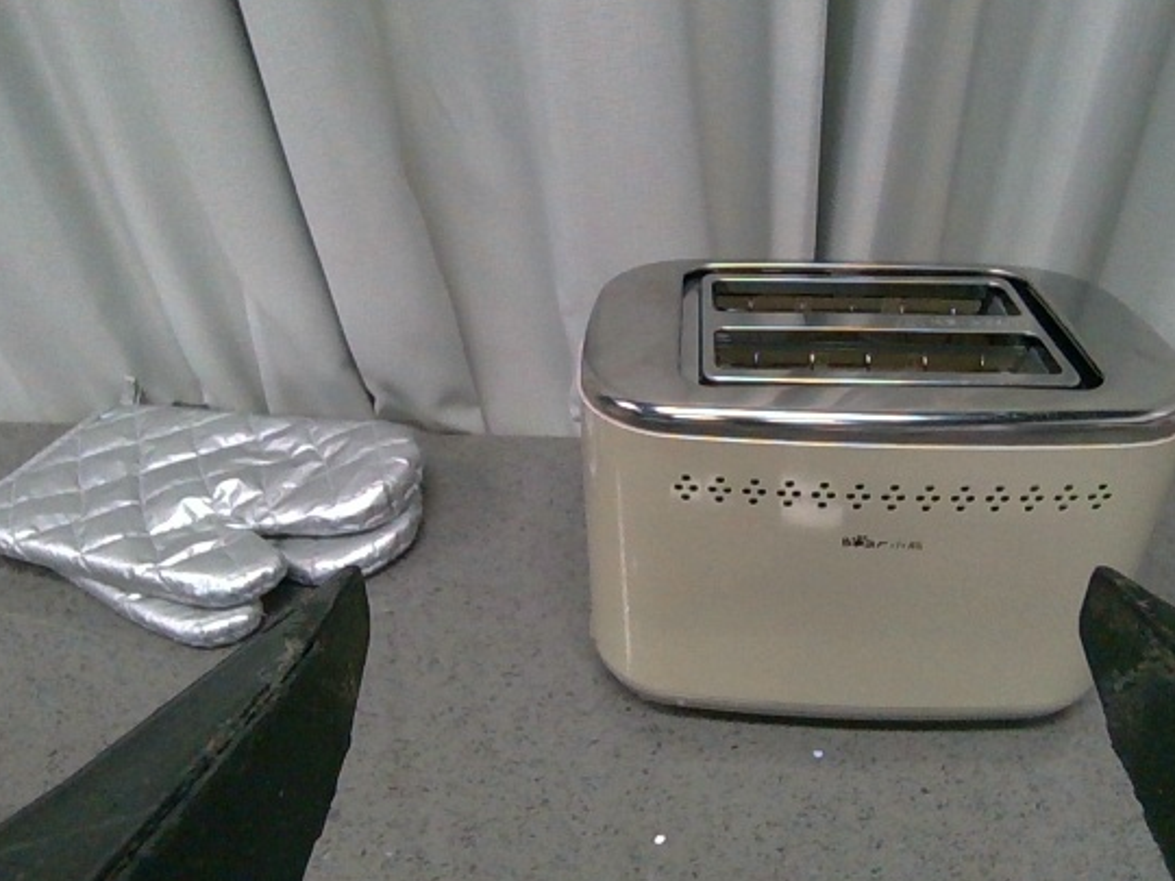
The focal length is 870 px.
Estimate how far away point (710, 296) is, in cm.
40.9
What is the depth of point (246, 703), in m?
0.075
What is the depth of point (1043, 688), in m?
0.391
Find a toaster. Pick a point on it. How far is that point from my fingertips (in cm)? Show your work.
Where the fingertips would meet: pixel (704, 589), depth ~ 10.0 cm
Toaster: pixel (864, 477), depth ~ 33.1 cm
Ahead = object depth - fingertip depth = 33.1 - 10.0 = 23.1 cm
Right of the fingertips ~ 7.9 cm
Down from the fingertips ~ 0.9 cm
Total distance = sqrt(ahead**2 + right**2 + down**2) = sqrt(23.1**2 + 7.9**2 + 0.9**2) = 24.4 cm
